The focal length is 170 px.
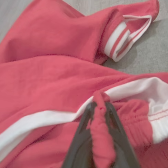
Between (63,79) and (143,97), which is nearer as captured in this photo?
(143,97)

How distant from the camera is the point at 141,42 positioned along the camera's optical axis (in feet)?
0.65

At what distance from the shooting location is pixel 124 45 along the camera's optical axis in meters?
0.18

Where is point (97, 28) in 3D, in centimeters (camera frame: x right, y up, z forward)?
(1.4, 5.5, 17.0)

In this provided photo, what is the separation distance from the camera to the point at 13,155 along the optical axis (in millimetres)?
125

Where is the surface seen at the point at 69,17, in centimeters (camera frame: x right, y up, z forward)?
(-1.4, 6.8, 17.9)

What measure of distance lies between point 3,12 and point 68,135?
1.48m

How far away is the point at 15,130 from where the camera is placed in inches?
5.10

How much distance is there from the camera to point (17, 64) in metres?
0.17

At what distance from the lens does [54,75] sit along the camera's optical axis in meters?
0.16

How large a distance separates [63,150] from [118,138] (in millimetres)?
52

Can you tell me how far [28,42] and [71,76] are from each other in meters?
0.06

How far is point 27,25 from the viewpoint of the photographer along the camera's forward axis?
18.3cm

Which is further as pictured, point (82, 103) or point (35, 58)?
point (35, 58)

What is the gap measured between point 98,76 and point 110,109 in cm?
6.1

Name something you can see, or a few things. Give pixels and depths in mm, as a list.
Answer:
- red garment (33, 79): 163 mm

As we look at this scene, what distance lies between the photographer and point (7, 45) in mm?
180

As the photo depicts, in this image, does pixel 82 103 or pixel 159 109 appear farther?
pixel 82 103
